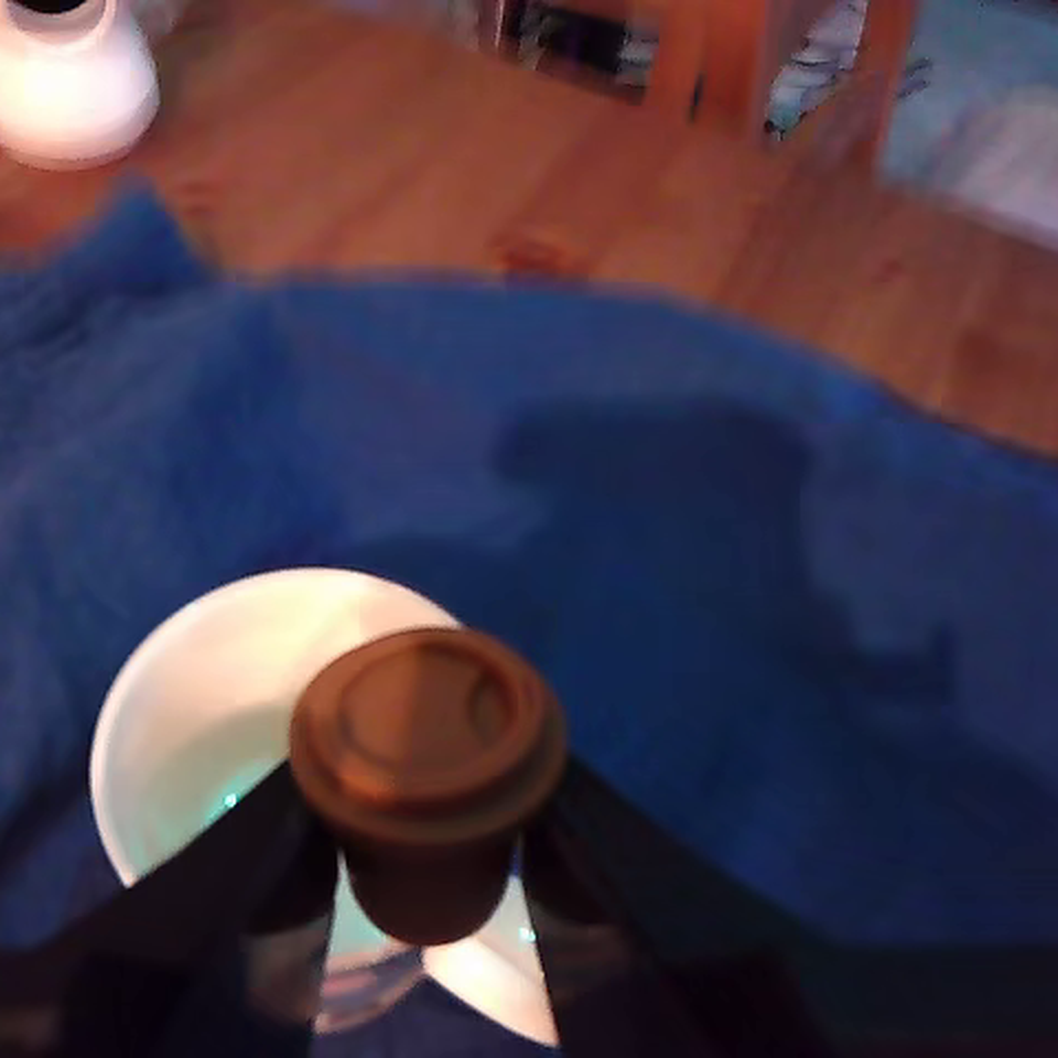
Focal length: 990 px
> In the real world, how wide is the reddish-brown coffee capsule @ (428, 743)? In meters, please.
Just about 0.027m.
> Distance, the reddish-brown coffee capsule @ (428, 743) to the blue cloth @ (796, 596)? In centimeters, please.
Straight line: 22.9cm.
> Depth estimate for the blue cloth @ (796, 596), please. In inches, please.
Maybe 11.7in.
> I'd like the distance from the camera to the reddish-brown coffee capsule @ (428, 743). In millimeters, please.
The reddish-brown coffee capsule @ (428, 743) sits about 102mm away.
